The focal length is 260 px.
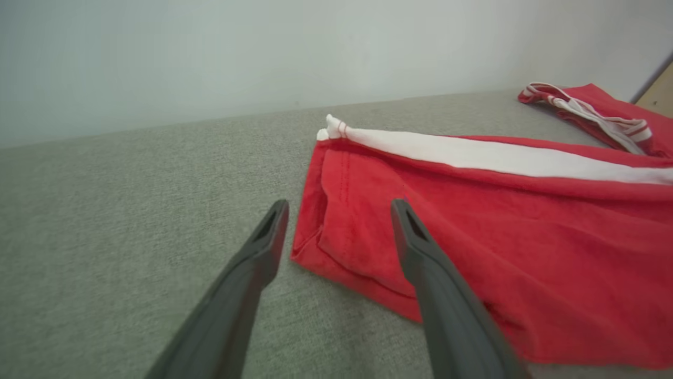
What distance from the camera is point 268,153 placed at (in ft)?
0.657

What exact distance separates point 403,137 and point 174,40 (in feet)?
0.934

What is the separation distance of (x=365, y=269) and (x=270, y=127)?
6.55 inches

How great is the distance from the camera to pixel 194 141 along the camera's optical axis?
0.206 metres

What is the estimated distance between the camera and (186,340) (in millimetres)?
54

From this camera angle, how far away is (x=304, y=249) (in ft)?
0.430

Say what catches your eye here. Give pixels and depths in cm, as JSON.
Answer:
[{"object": "garment", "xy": [526, 237], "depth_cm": 14.2}]

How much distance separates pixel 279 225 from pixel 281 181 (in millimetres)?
87

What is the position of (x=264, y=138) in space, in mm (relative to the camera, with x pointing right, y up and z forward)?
(-60, 38, 220)

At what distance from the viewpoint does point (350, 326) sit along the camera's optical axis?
0.117 metres

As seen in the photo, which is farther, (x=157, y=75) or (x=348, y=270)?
(x=157, y=75)

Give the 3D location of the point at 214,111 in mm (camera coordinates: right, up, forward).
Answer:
(-170, 100, 362)

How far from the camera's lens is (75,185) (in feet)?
0.513

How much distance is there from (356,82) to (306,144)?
264 mm

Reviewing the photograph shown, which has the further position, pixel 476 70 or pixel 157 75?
pixel 476 70

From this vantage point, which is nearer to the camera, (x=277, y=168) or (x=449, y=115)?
(x=277, y=168)

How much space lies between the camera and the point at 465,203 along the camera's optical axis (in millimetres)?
165

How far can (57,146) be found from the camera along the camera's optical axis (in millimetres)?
188
